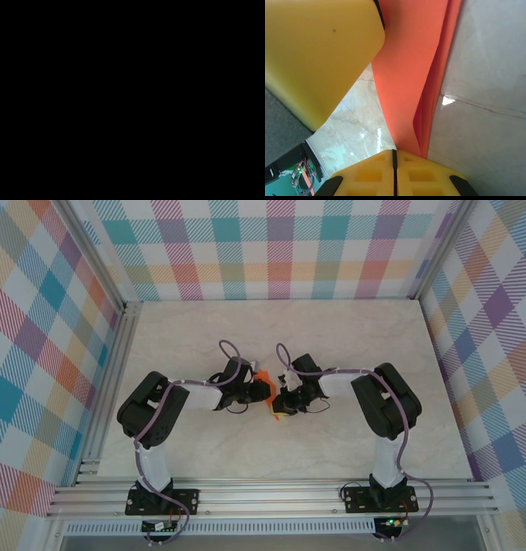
How far are you from the paper at [411, 81]? Measure from the fingertips.
Options: 0.033 meters | 0.050 meters
0.050 meters
